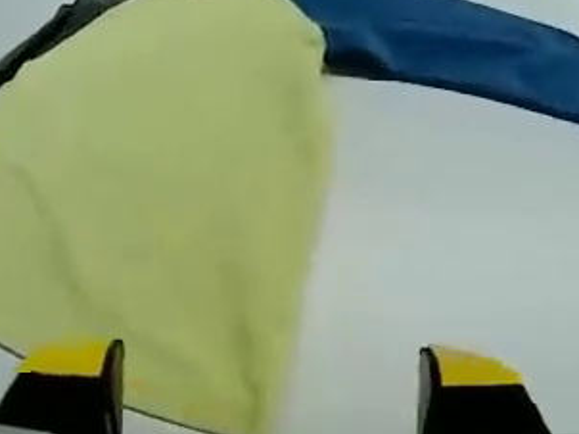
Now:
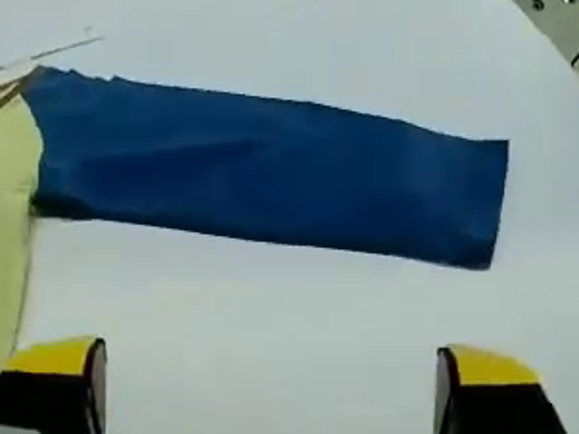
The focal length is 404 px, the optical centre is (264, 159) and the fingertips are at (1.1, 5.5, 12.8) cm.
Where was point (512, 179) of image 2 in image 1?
out of view
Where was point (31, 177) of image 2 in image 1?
[316, 37]
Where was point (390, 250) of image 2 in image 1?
out of view
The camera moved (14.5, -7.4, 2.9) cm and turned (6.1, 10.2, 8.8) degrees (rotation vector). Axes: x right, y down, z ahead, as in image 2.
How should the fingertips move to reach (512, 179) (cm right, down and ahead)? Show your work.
In image 1: out of view, so can't triangulate
Depth ~ 21.5 cm
Right of the camera ~ 15.3 cm
Down from the camera ~ 1.3 cm
From the fingertips = (right, down, depth) - fingertips = (15.3, 1.3, 21.5) - (1.1, 5.5, 12.8) = (14.2, -4.2, 8.7) cm
If I closed now, would that point be between the fingertips? no
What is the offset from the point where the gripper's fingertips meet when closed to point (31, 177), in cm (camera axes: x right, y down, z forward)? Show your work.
In image 1: (316, 37)
Lens distortion: too large to triangulate
Depth ~ 28.5 cm
Right of the camera ~ -18.7 cm
Down from the camera ~ 1.5 cm
From the fingertips = (right, down, depth) - fingertips = (-18.7, 1.5, 28.5) - (1.1, 5.5, 12.8) = (-19.8, -4.0, 15.7) cm
If I closed now, would that point be between the fingertips? no
